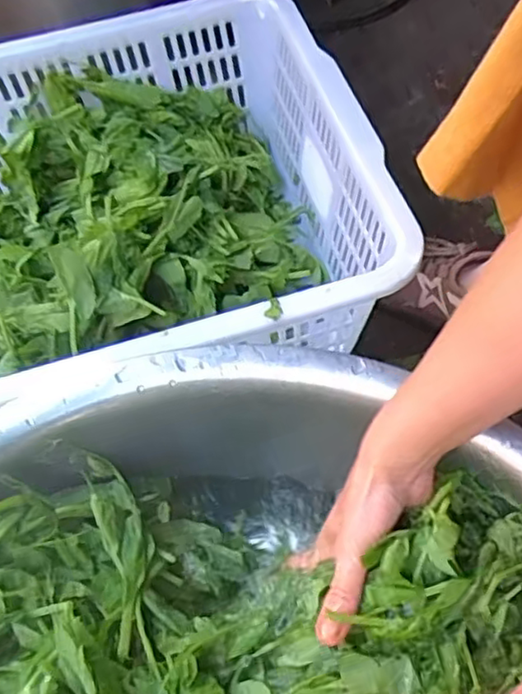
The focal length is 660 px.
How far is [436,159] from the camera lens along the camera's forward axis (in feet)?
1.425

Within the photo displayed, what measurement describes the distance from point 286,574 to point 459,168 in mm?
287

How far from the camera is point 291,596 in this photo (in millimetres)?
406

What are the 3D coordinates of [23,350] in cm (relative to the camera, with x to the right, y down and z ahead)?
(-20.6, 0.5, 59.6)

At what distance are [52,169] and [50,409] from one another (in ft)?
1.009

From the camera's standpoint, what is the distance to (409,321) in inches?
24.92

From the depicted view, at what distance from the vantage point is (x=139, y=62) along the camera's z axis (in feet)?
2.296

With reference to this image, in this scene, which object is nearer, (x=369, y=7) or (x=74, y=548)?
(x=74, y=548)

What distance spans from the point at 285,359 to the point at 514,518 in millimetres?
181

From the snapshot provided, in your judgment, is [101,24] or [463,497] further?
[101,24]

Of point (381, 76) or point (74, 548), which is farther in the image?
point (381, 76)

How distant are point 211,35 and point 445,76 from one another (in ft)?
1.191

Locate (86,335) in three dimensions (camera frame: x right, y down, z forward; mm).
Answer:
(-141, -8, 555)

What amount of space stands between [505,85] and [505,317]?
161 mm

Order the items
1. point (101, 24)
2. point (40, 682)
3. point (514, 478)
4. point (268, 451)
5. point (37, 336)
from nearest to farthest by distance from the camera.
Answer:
point (40, 682), point (514, 478), point (268, 451), point (37, 336), point (101, 24)

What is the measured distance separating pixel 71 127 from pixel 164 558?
16.95 inches

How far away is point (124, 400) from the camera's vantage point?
453mm

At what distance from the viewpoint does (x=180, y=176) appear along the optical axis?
24.38 inches

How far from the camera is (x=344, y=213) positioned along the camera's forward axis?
60.2 centimetres

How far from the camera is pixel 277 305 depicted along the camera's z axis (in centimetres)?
47.7

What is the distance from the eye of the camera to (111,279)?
0.542 meters

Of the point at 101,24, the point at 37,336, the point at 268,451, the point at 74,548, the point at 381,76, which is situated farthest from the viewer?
the point at 381,76

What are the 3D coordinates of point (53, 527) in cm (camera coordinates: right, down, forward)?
(-13.4, 11.9, 43.4)
